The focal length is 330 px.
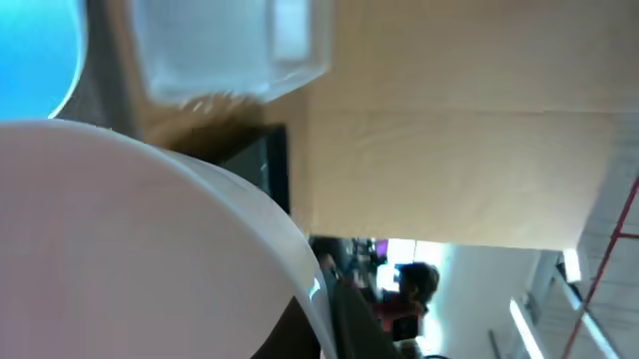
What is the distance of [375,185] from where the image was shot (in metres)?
0.935

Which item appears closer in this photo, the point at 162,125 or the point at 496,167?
the point at 162,125

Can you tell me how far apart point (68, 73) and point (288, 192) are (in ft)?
1.403

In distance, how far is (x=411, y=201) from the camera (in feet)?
3.072

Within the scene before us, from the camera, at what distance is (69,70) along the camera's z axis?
0.556ft

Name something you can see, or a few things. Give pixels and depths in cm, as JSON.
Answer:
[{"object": "bowl", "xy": [131, 248], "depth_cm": 10.6}]

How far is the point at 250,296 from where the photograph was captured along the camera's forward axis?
0.329 feet

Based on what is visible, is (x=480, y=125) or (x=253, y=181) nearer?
(x=253, y=181)

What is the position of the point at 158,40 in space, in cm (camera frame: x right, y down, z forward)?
(-14.2, -12.1, 27.8)

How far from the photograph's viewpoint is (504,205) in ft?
2.950

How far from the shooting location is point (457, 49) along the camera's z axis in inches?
30.46

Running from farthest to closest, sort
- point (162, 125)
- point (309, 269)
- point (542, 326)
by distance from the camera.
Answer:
point (542, 326)
point (162, 125)
point (309, 269)

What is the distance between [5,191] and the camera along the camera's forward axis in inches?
3.77

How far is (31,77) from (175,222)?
14.7 centimetres

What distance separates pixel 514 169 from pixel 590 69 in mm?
278

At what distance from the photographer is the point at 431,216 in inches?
37.22

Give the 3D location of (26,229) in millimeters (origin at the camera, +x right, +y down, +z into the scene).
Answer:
(-93, 16, 101)

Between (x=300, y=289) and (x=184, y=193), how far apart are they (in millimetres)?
51
